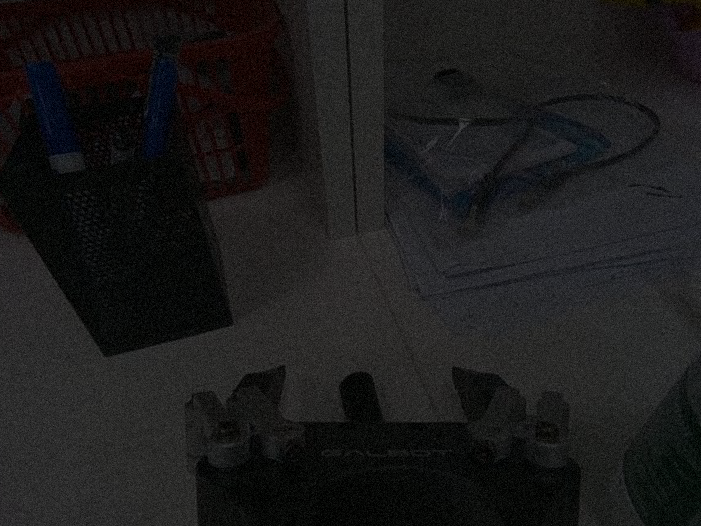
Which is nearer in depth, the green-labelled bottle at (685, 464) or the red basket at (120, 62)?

The green-labelled bottle.

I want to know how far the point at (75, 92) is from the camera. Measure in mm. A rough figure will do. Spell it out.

Two hundred seventy-two millimetres.

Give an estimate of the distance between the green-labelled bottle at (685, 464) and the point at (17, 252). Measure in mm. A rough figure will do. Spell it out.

Three hundred eighty-seven millimetres.

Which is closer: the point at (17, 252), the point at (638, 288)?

The point at (638, 288).

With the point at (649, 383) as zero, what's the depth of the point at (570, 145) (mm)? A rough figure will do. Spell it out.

One hundred eight millimetres.

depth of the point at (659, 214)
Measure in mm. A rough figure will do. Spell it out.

Three hundred seven millimetres.

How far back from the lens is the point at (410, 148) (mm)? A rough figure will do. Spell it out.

Three hundred seventeen millimetres.

